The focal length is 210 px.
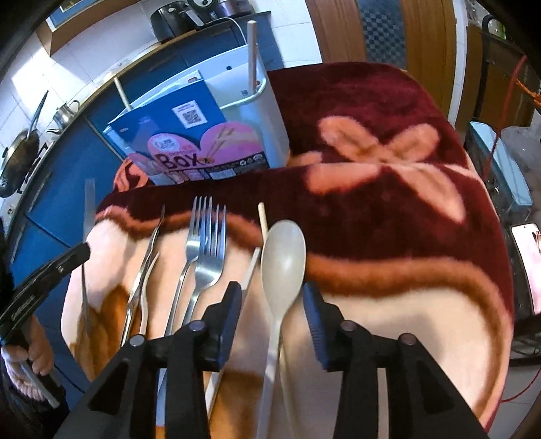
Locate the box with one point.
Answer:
(271, 111)

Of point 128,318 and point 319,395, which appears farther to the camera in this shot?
point 128,318

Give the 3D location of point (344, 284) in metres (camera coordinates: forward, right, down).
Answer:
(0.121, 0.046, 0.031)

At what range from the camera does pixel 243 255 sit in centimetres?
15.3

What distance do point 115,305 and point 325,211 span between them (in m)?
0.235

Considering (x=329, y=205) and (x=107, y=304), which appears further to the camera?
(x=107, y=304)

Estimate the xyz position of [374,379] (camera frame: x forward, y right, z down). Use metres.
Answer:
(0.049, 0.033, 0.047)

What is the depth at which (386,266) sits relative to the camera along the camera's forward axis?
0.117m

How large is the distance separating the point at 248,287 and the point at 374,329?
87mm

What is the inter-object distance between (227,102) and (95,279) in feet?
0.928

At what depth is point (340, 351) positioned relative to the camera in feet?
0.224

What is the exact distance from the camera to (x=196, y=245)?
0.550 feet

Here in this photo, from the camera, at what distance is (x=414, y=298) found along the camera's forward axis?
10.2 cm

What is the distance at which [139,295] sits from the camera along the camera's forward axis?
16.2cm

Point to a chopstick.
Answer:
(252, 51)

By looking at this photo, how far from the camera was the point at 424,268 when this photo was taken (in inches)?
4.21

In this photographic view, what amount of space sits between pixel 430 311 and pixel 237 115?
0.193m

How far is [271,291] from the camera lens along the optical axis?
12.7cm

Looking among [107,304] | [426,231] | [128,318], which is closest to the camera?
[426,231]

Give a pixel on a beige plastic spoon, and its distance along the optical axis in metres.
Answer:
[283, 257], 0.135 metres
